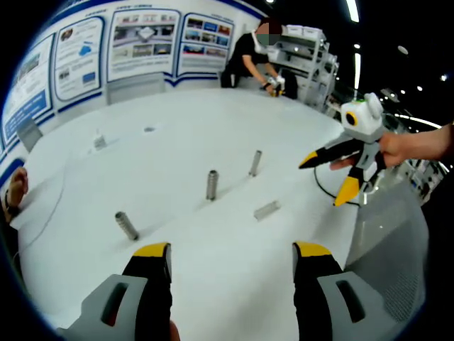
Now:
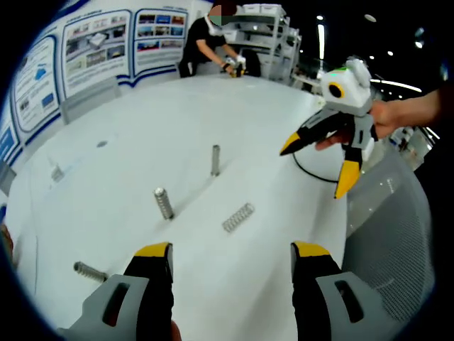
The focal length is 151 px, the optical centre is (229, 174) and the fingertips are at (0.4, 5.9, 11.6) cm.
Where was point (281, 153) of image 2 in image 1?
[301, 167]
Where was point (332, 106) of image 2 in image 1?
[348, 132]
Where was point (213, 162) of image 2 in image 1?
[253, 164]
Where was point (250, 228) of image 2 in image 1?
[275, 220]
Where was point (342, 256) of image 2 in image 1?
[345, 259]
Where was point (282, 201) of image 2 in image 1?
[301, 205]
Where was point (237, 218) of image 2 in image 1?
[265, 211]
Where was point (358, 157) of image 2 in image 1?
[359, 175]
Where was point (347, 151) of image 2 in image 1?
[351, 169]
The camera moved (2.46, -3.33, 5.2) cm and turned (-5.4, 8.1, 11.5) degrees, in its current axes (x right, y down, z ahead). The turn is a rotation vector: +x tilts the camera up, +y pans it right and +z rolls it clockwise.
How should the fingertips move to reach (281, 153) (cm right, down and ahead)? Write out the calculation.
In image 1: (301, 167)
Lens distortion: too large to triangulate
Depth by eye ≈ 24.7 cm
Right of the camera ≈ 9.0 cm
Down from the camera ≈ -3.5 cm
Offset = (right, down, depth) − fingertips = (9.0, -3.5, 24.7) − (0.4, 5.9, 11.6) = (8.6, -9.4, 13.1) cm
Is that point where the fingertips would close? no
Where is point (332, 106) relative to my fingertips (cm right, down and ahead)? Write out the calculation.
In image 1: (348, 132)
Lens distortion: too large to triangulate
Depth by eye ≈ 18.1 cm
Right of the camera ≈ 16.3 cm
Down from the camera ≈ -10.8 cm
Offset = (right, down, depth) − fingertips = (16.3, -10.8, 18.1) − (0.4, 5.9, 11.6) = (15.9, -16.7, 6.5) cm
Is that point where the fingertips would close? no
